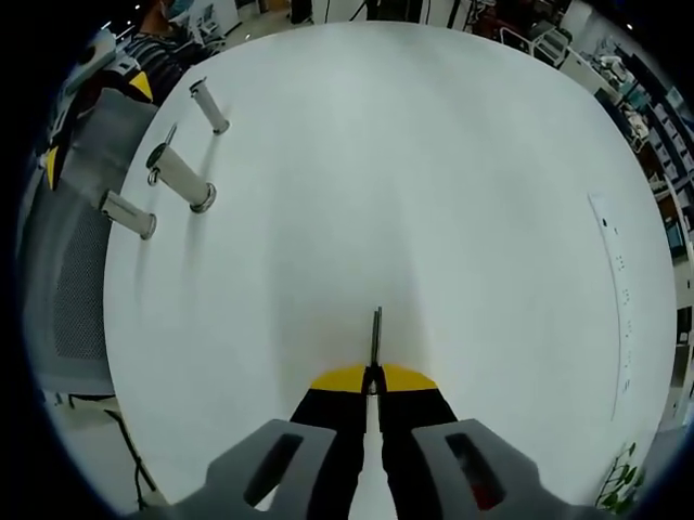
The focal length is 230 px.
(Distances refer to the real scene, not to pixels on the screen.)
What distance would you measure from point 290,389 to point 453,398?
9.9cm

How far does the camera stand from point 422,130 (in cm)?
16.4

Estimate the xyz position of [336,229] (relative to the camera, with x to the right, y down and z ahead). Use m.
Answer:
(-0.016, -0.022, 0.141)

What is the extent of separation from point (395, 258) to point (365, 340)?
51mm

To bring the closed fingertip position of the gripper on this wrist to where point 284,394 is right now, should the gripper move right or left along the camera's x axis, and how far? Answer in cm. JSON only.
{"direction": "left", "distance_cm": 5.0}

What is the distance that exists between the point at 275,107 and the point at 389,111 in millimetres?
108

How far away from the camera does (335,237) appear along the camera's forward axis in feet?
0.458

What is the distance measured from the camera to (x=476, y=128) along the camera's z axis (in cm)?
16.8

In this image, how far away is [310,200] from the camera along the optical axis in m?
0.145

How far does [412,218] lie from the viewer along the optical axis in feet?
0.471

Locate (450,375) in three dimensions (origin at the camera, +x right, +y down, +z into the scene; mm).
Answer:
(53, 66, 121)

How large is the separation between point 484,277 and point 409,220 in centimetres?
6.2

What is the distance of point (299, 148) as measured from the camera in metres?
0.157

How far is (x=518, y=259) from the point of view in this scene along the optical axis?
13.9cm

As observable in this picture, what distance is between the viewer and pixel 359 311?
0.424 ft

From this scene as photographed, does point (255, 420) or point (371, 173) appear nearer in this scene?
point (255, 420)

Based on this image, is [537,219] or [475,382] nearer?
[475,382]

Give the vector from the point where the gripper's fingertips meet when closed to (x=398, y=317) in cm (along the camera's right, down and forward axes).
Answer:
(1.7, -3.2, 0.3)

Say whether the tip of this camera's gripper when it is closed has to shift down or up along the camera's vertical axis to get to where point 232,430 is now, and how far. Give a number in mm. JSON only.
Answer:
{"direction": "down", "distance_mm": 50}

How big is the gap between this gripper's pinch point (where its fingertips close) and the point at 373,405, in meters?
0.022

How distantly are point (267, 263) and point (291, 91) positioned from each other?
0.600 ft

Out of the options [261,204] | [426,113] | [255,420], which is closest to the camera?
[255,420]

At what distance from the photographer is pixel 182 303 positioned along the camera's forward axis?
12.7cm

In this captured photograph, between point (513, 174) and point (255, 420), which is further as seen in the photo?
point (513, 174)

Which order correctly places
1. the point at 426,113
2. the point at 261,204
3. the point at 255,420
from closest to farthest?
the point at 255,420 → the point at 261,204 → the point at 426,113

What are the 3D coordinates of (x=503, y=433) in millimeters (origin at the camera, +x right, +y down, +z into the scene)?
(102, 122, 108)

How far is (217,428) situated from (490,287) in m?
0.212
